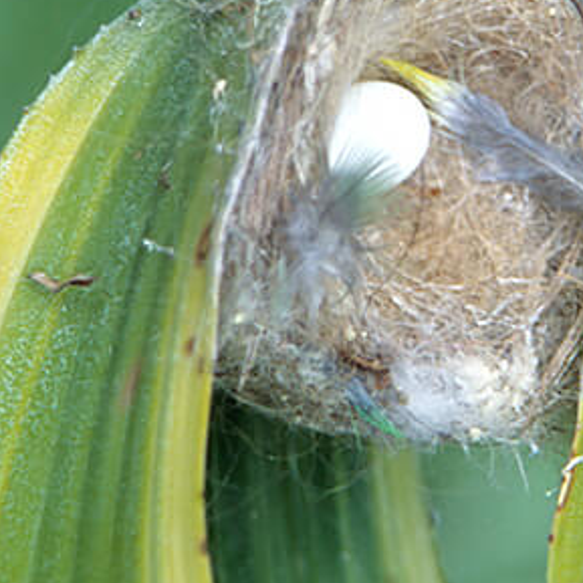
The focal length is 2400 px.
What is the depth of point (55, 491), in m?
0.258
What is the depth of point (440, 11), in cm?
31.5
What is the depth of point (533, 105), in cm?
32.1
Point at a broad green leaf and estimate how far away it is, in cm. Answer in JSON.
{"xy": [57, 537], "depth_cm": 25.8}
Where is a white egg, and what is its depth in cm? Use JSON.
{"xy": [378, 136], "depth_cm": 29.9}
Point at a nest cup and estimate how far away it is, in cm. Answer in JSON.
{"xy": [475, 198], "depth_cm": 31.9}
